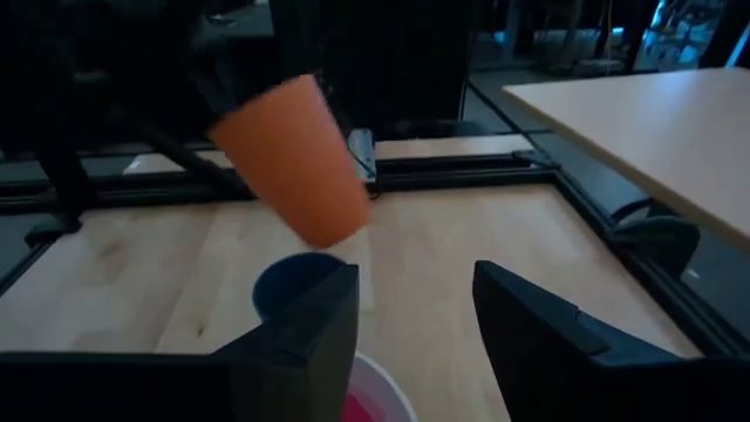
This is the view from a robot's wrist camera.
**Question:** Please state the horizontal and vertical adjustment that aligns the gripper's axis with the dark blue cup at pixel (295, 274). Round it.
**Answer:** left: 3 inches and down: 4 inches

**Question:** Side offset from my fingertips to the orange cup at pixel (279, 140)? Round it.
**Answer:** left: 3 inches

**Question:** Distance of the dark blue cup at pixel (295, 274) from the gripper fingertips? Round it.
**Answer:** about 9 inches

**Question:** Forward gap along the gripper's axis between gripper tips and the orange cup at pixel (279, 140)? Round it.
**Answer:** about 5 inches

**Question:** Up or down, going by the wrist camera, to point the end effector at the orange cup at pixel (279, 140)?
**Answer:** up

